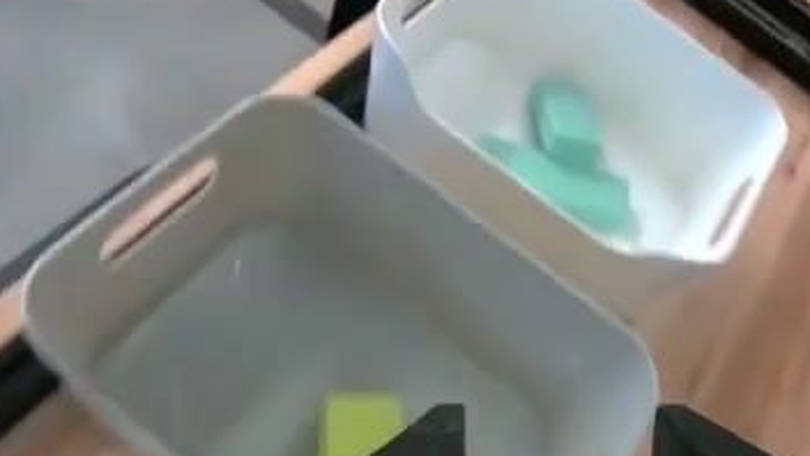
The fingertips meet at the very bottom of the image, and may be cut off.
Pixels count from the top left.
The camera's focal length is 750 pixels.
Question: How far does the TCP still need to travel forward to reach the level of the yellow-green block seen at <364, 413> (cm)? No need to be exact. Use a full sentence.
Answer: Only counting the approach direction, the yellow-green block seen at <364, 413> is forward of the fingertip plane by 17 cm.

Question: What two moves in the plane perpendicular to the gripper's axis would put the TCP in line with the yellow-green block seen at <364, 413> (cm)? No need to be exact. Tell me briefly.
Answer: Shift 7 cm left and 8 cm down.

